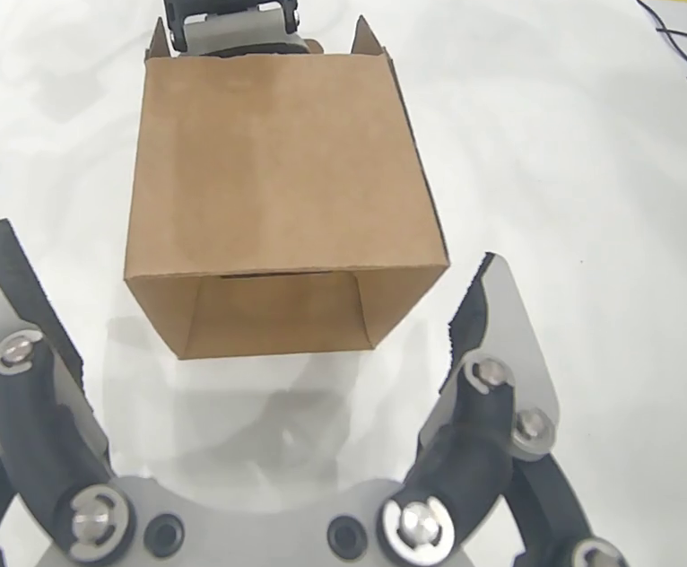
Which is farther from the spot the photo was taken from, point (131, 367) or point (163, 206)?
point (131, 367)
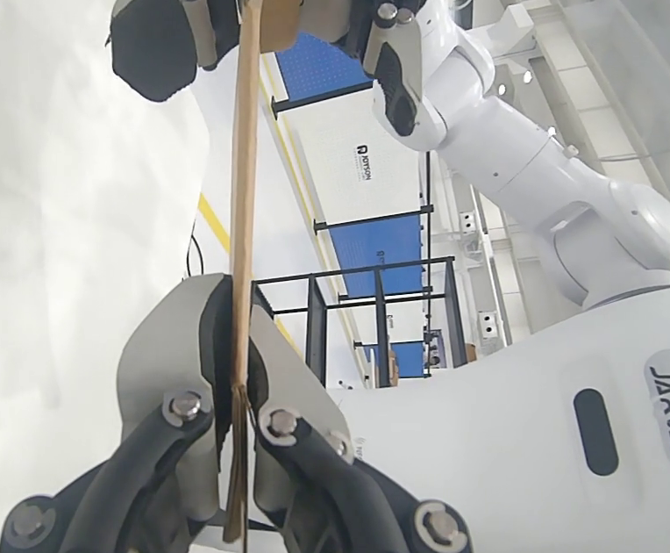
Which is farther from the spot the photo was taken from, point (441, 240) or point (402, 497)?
point (441, 240)
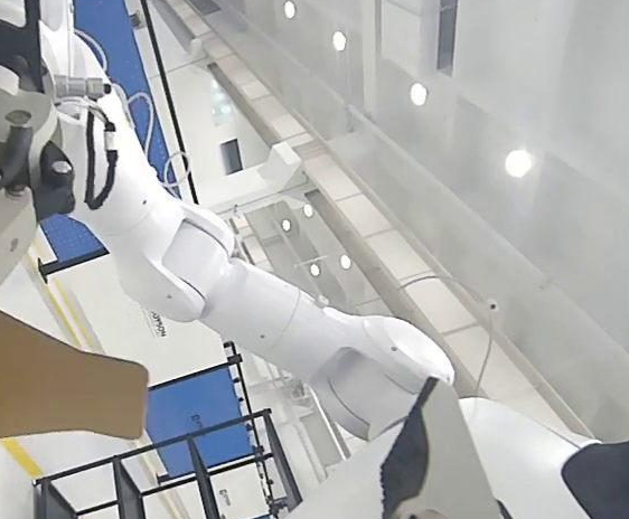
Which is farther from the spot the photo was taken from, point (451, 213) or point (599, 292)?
point (451, 213)
